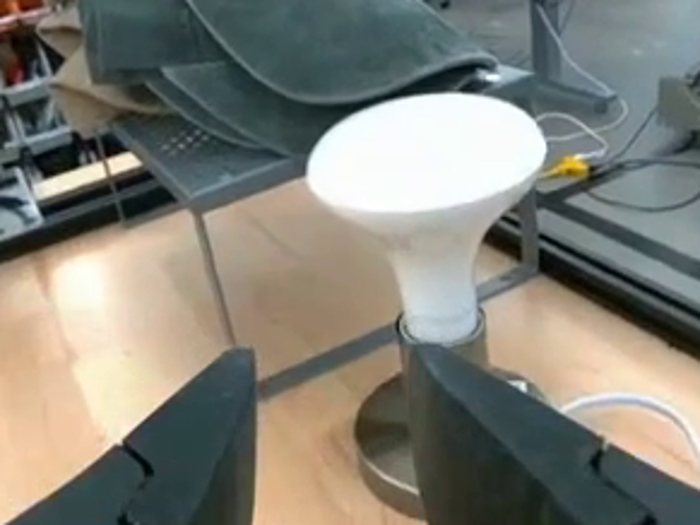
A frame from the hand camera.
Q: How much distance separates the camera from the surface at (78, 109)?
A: 20.5 inches
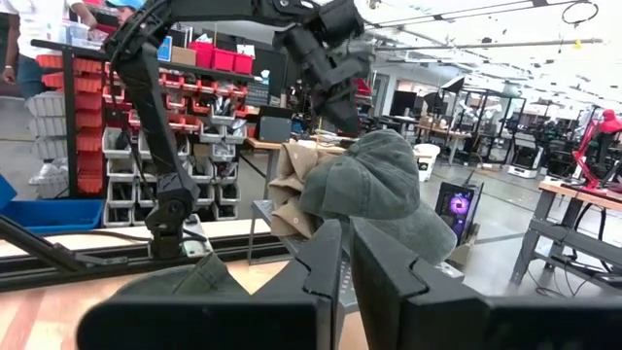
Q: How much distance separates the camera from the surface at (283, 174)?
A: 19.3 inches
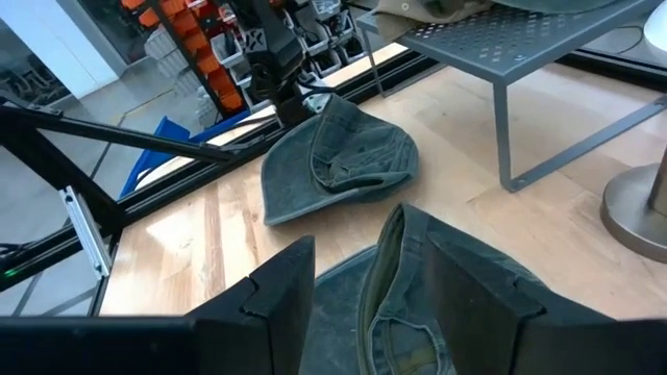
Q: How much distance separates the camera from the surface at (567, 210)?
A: 12.1 inches
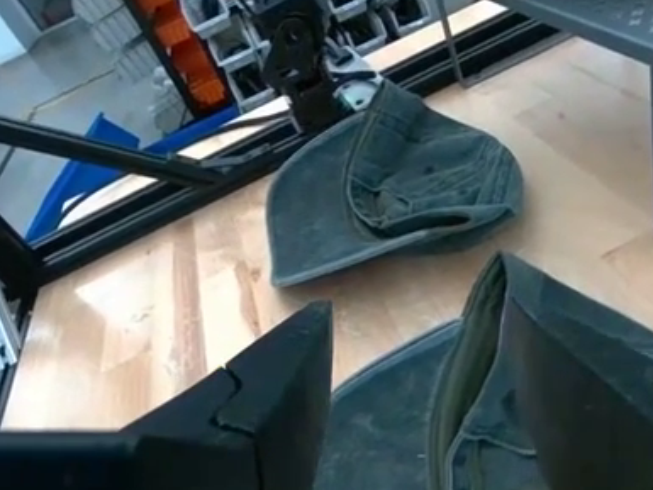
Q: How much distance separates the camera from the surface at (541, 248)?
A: 14.8 inches
